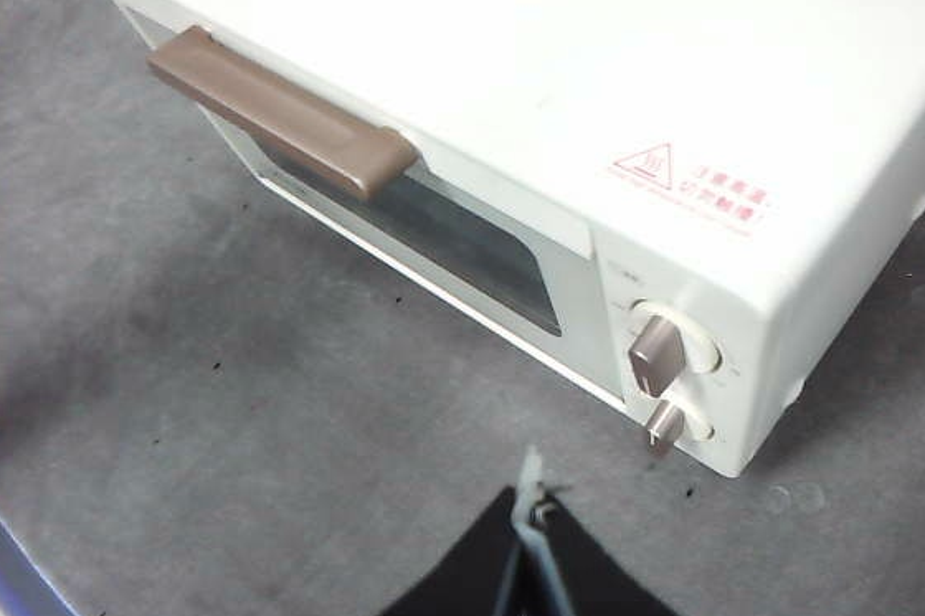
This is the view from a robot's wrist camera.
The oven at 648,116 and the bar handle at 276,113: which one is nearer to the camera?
The oven
